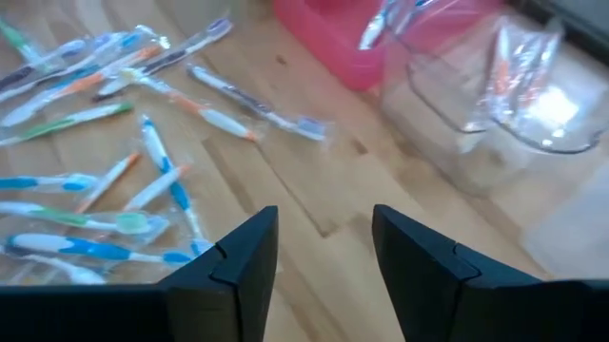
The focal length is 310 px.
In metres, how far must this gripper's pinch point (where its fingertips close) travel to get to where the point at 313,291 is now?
0.164

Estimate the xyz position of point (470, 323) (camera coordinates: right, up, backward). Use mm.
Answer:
(31, -29, -58)

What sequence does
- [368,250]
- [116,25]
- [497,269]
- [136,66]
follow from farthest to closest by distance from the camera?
[116,25]
[136,66]
[368,250]
[497,269]

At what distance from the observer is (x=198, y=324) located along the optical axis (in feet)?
0.133

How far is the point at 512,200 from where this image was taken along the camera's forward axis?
27.4 cm

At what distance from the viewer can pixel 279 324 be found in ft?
0.795

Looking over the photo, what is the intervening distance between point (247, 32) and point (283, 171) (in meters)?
0.199

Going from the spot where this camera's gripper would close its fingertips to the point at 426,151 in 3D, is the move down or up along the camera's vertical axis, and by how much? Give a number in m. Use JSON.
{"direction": "up", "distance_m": 0.035}

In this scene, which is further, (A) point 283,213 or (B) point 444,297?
(A) point 283,213

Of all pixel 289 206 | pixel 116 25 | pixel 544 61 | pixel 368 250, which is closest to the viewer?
pixel 368 250

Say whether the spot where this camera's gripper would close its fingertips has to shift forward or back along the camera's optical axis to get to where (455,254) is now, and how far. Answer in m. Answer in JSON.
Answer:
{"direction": "back", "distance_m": 0.038}

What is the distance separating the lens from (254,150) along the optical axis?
1.024 feet

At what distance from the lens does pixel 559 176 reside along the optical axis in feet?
0.921

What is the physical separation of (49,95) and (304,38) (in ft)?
0.985

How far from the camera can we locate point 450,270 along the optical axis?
64 mm

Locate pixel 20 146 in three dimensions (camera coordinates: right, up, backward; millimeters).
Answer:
(-301, 23, -328)

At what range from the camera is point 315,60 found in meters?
0.360

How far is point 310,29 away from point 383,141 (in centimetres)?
14.1

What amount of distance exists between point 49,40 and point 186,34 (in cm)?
18.3

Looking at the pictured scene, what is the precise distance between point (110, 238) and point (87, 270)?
0.094 ft

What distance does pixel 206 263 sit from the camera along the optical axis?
0.213 ft

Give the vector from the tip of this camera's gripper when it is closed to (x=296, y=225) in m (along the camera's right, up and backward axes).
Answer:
(-0.016, -0.032, -0.167)

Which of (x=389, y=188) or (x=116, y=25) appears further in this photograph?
(x=116, y=25)

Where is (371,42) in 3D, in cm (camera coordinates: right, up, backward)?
(7.8, 14.3, -35.0)

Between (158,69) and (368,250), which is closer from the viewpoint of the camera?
(368,250)

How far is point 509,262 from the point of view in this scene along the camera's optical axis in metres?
0.252

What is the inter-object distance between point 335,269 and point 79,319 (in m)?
0.239
